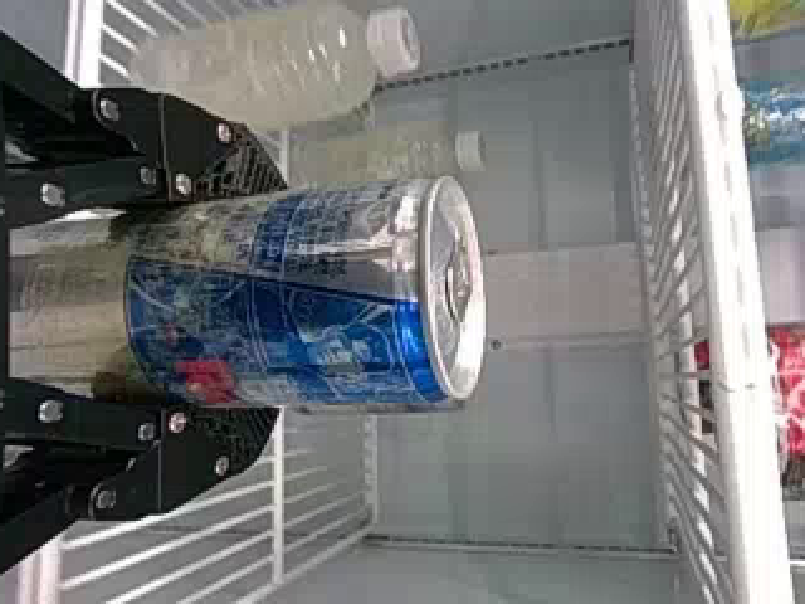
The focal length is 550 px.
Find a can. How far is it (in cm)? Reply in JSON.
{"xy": [293, 298], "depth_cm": 11.1}
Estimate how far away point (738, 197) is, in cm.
17.0
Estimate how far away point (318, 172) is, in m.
0.436
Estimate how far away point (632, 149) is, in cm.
53.5
